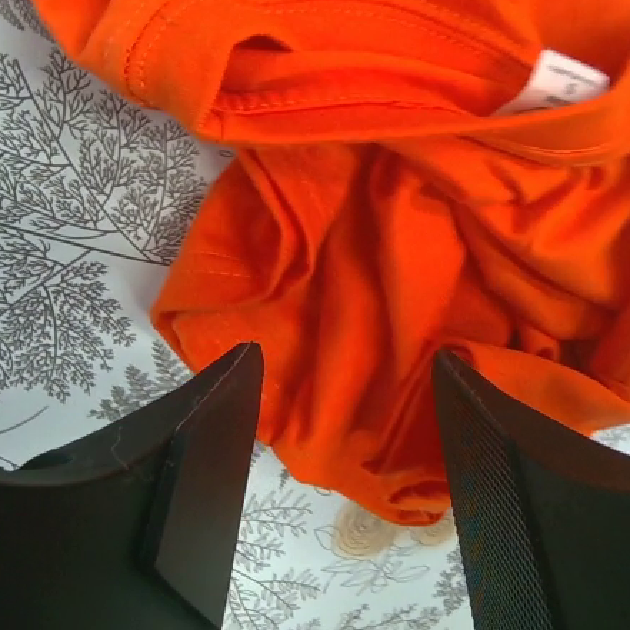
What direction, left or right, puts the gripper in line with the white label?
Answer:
right
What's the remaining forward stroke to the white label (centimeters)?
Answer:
roughly 5.4 centimetres
